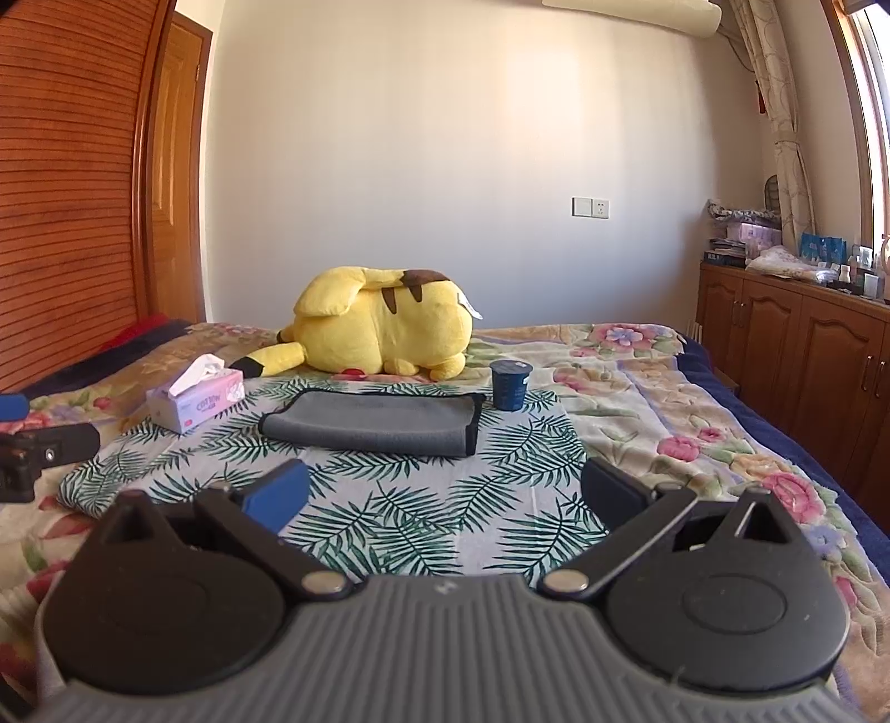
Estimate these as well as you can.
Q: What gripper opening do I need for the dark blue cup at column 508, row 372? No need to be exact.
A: 5 cm.
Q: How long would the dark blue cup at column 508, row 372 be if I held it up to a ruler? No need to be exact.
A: 8 cm.
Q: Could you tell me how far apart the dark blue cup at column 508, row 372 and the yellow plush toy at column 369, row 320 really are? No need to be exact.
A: 33 cm.
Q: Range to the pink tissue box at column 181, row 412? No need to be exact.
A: 48 cm.
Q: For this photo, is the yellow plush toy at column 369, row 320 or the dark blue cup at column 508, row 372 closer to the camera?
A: The dark blue cup.
